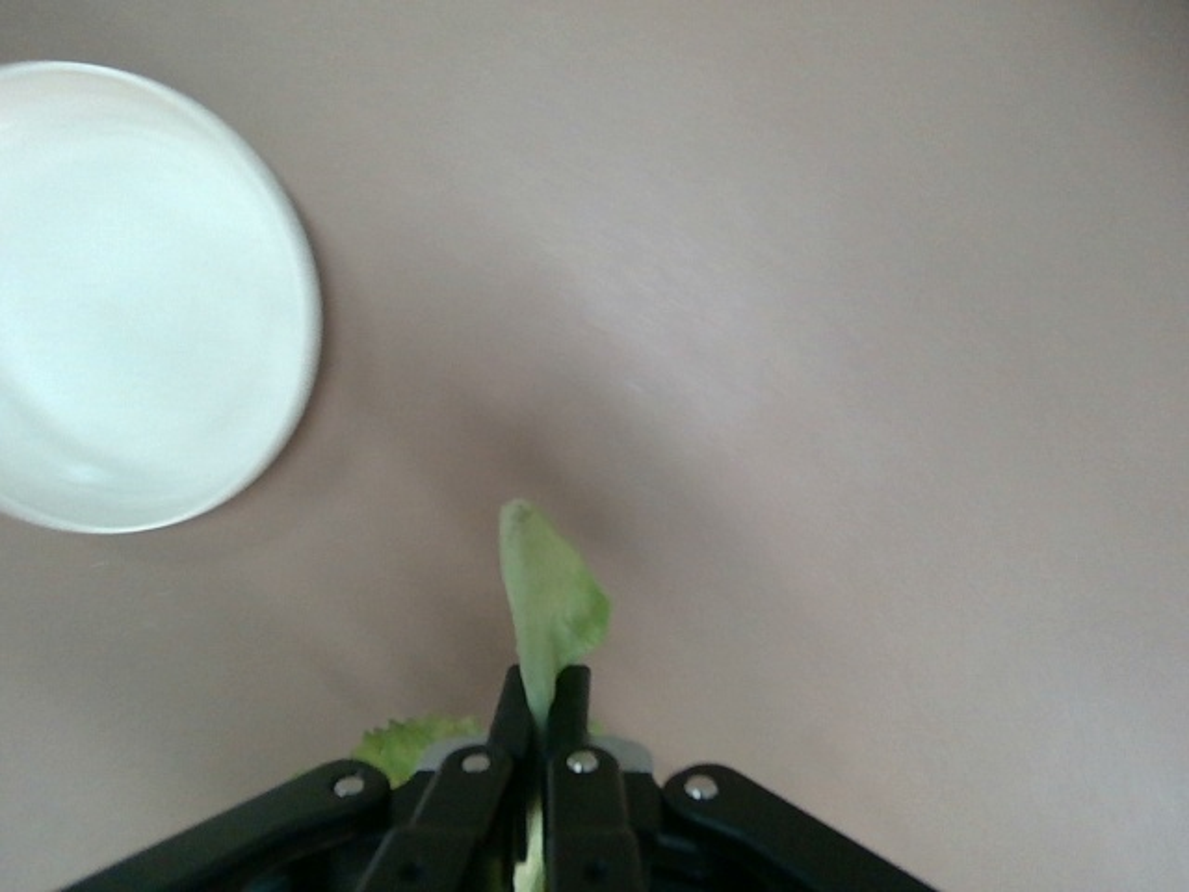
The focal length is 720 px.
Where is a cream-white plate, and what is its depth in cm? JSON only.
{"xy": [132, 298], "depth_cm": 32.5}
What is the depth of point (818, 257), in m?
0.324
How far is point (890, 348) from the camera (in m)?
0.329
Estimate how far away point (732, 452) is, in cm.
33.8
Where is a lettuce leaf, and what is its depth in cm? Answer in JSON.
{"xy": [547, 614], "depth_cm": 15.4}
